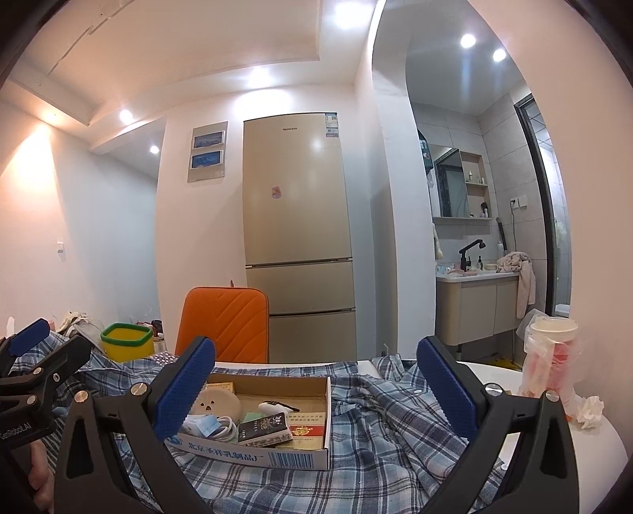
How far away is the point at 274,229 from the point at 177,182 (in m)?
1.17

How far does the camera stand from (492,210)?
5.554ft

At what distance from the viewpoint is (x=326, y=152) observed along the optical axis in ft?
3.84

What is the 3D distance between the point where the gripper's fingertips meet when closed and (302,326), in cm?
108.4

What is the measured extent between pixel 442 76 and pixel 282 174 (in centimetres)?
156.2

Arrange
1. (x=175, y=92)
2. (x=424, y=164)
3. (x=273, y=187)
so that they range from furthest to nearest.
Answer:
(x=175, y=92) → (x=424, y=164) → (x=273, y=187)

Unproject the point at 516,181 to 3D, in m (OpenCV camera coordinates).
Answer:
(1.646, -0.702, 1.400)

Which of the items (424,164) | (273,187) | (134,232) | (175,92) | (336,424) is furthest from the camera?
(134,232)

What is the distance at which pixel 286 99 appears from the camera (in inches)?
65.56

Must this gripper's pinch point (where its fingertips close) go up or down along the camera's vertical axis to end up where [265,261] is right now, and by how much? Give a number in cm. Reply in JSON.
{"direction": "up", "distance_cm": 6.0}

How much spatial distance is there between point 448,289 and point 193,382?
4.904ft

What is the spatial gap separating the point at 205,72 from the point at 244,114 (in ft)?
1.77

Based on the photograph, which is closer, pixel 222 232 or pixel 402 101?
pixel 402 101

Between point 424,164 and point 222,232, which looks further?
point 222,232

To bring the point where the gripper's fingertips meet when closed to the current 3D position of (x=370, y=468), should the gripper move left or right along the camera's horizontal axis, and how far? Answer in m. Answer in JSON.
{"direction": "right", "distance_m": 0.062}

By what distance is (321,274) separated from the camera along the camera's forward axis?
1.18 m

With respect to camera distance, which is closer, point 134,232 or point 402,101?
point 402,101

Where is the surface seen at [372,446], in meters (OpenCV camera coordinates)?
(0.072, 0.230, 0.243)

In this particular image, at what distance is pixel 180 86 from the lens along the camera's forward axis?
1.40 meters

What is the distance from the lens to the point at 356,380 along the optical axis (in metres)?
0.41

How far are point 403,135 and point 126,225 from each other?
325.1 centimetres

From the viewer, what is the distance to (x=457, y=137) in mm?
1689

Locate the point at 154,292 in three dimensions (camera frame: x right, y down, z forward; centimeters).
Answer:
(-235.6, 37.4, 296.7)

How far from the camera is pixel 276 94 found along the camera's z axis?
1661 mm

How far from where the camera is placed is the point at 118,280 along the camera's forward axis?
7.483 feet

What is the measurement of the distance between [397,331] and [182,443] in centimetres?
124.8

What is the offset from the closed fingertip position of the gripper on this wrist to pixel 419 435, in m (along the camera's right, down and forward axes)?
(0.126, 0.172, 0.096)
